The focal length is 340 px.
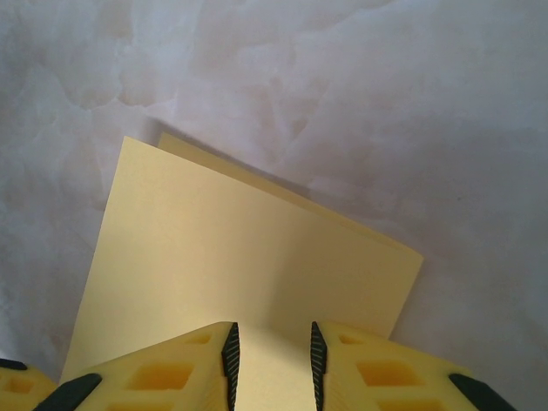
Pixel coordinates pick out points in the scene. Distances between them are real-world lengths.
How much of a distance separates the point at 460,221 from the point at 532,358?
0.03m

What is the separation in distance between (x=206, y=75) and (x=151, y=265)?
0.07m

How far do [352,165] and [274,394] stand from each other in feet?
0.23

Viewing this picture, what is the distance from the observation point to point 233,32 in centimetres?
10.6

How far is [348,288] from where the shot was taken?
9.1 centimetres

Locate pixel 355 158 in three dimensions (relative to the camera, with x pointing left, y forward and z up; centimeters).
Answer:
(-2.2, 9.0, 1.2)

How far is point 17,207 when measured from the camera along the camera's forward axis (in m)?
0.17

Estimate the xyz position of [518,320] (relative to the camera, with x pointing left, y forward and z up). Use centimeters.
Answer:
(-5.5, 7.6, -2.6)

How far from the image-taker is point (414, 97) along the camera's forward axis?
0.272 feet

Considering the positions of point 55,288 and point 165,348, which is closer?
point 165,348

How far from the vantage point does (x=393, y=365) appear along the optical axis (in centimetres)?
6.9

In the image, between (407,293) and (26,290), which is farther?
(26,290)

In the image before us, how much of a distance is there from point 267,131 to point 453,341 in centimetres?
7.4

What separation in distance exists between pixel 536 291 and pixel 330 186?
5.2cm

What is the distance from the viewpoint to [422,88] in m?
0.08

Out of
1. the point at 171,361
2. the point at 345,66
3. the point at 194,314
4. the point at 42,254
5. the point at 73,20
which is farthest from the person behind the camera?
the point at 42,254

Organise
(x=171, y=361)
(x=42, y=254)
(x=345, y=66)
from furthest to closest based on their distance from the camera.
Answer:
(x=42, y=254)
(x=345, y=66)
(x=171, y=361)

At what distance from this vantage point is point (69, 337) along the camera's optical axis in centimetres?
15.5

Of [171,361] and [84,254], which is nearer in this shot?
[171,361]

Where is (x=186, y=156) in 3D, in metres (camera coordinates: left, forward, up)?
(0.030, 0.116, 0.017)

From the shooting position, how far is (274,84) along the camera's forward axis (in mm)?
100

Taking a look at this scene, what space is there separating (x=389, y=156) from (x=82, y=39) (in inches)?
5.18

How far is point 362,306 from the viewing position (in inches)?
3.52
